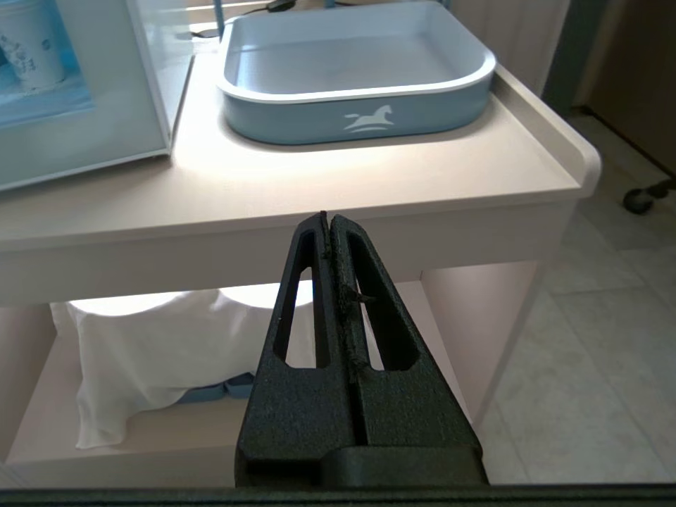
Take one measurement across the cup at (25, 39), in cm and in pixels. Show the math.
Real size ≈ 6.4 cm
Edge pixels: (0, 47), (53, 31)
Size in the image = √((53 - 0)² + (47 - 31)²) = 55 px
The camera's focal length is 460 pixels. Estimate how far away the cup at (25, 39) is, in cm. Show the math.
Depth = focal length · real size / size in the image = 460 · 6.4 / 55 = 53.5 cm
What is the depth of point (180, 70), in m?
0.617
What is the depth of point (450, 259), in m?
0.499
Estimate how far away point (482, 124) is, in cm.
53.3
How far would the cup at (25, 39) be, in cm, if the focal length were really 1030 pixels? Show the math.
Depth = focal length · real size / size in the image = 1030 · 6.4 / 55 = 119.9 cm
